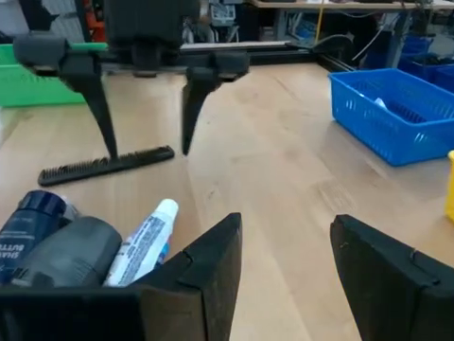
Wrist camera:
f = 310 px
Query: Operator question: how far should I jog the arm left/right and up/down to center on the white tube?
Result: left: 88mm, down: 64mm
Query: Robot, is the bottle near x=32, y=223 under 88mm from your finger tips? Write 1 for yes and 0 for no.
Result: 0
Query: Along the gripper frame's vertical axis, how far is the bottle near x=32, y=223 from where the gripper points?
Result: down: 49mm
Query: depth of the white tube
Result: 193mm
